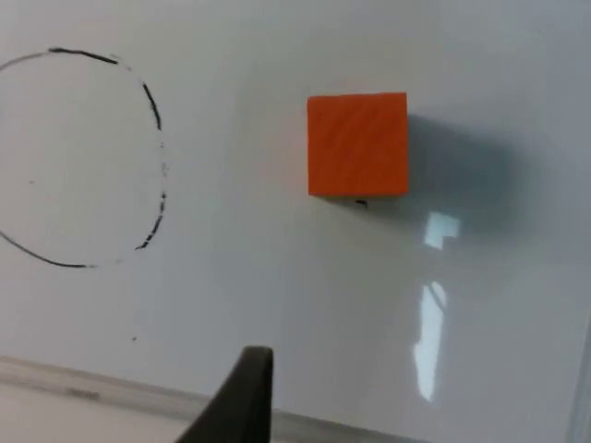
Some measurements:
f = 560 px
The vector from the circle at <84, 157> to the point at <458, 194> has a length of 0.22 meters.
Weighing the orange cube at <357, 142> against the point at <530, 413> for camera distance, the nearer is the orange cube at <357, 142>.
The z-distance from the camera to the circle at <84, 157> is 0.34 meters.
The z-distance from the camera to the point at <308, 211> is 0.33 meters.
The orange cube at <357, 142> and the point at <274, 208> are 0.08 meters apart.
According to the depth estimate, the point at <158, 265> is 0.34 meters from the camera.
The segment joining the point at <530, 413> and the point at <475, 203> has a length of 0.12 meters.
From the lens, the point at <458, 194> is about 0.31 meters away.
